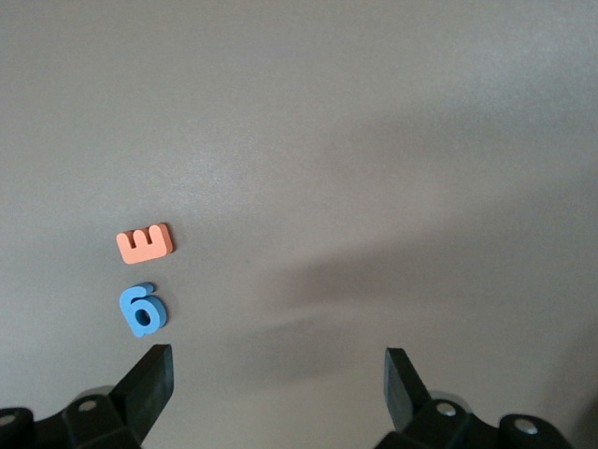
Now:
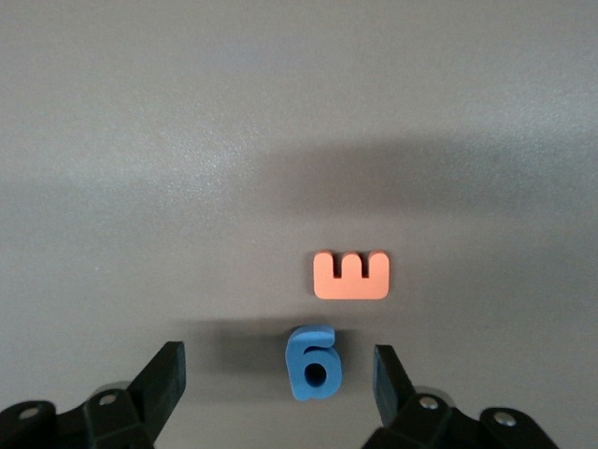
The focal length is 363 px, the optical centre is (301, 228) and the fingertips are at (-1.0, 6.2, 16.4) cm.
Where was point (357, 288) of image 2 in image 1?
[147, 252]
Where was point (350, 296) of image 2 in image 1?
[145, 258]
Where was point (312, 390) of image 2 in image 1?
[144, 328]
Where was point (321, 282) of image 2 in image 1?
[125, 253]
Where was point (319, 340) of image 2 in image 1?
[137, 293]
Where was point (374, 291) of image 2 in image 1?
[158, 251]
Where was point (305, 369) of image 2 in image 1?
[135, 314]
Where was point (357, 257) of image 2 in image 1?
[140, 231]
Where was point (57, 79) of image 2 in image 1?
out of view
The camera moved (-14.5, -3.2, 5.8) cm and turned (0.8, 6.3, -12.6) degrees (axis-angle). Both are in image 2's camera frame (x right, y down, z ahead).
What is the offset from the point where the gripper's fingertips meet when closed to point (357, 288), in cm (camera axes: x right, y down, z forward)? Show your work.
In image 1: (147, 252)
Lens distortion: small
With the camera's turn undone = (147, 252) rotated by (-0.8, -6.3, 12.6) degrees = (95, 218)
Disparity in x = 95 - 357 = -262 px
Pixels from centre = 95 - 301 = -206 px
Depth = (focal length * move right - pixels from centre * move ahead) / disparity = (363 * (-14.5) - (-206) * 5.8) / (-262) = (-5263.5 - (-1194.8)) / (-262) = -4068.7 / (-262) = 15.5 cm
Right of the camera = (x - centre x) * depth / focal length = (357 - 301) * 15.5 / 363 = 2.4 cm
Down from the camera = (y - centre y) * depth / focal length = (288 - 228) * 15.5 / 363 = 2.6 cm
Offset = (right, down, depth) - fingertips = (2.4, 2.6, 15.5) - (-1.0, 6.2, 16.4) = (3.4, -3.6, -0.9) cm
Would closing now pinch that exact spot? no
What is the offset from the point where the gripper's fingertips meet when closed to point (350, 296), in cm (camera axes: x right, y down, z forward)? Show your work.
In image 1: (145, 258)
Lens distortion: small
With the camera's turn undone = (145, 258) rotated by (-0.8, -6.3, 12.6) degrees = (92, 224)
Disparity in x = 92 - 350 = -258 px
Pixels from centre = 92 - 301 = -209 px
Depth = (focal length * move right - pixels from centre * move ahead) / disparity = (363 * (-14.5) - (-209) * 5.8) / (-258) = (-5263.5 - (-1212.2)) / (-258) = -4051.3 / (-258) = 15.7 cm
Right of the camera = (x - centre x) * depth / focal length = (350 - 301) * 15.7 / 363 = 2.1 cm
Down from the camera = (y - centre y) * depth / focal length = (296 - 228) * 15.7 / 363 = 2.9 cm
Offset = (right, down, depth) - fingertips = (2.1, 2.9, 15.7) - (-1.0, 6.2, 16.4) = (3.1, -3.3, -0.7) cm
Would closing now pinch that exact spot? no
